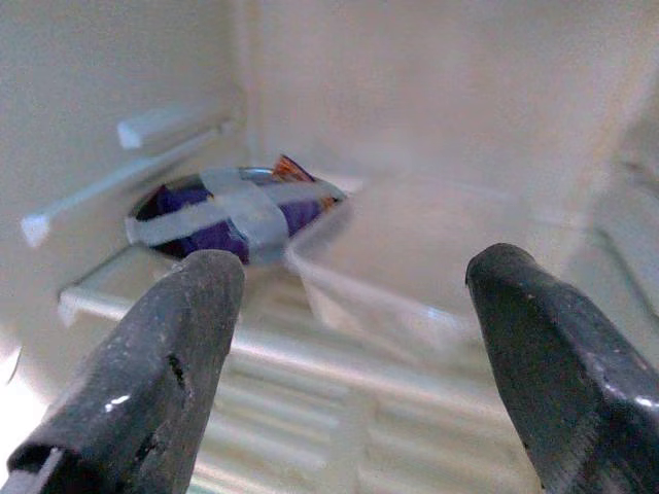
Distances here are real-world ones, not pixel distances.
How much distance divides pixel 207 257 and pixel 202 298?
1.6cm

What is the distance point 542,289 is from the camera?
0.235ft

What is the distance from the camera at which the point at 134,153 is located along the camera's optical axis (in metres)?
0.30

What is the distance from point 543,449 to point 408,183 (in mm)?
342

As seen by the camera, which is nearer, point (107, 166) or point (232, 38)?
point (107, 166)

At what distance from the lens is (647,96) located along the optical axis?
12.15 inches

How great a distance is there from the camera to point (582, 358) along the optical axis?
6.0cm

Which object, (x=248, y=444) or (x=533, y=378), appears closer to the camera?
(x=533, y=378)

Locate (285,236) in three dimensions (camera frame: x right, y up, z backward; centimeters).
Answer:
(-2.8, 0.5, -27.9)

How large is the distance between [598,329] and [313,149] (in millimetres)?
378

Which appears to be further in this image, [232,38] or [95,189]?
[232,38]

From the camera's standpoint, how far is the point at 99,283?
0.28 m

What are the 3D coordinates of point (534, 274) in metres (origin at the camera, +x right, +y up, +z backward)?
(0.039, -0.006, -0.078)

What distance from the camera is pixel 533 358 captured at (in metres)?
0.07

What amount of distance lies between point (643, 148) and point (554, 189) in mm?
68

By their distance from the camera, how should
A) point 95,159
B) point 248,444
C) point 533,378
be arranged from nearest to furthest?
point 533,378 → point 95,159 → point 248,444

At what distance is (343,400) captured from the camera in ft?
1.24

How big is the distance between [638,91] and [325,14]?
255mm

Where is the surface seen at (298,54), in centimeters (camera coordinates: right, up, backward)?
(-2.7, 17.4, -38.3)

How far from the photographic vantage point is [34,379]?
0.26 meters

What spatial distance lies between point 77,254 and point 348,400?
0.25 m

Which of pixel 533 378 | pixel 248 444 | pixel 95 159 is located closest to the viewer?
pixel 533 378

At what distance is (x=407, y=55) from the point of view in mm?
354
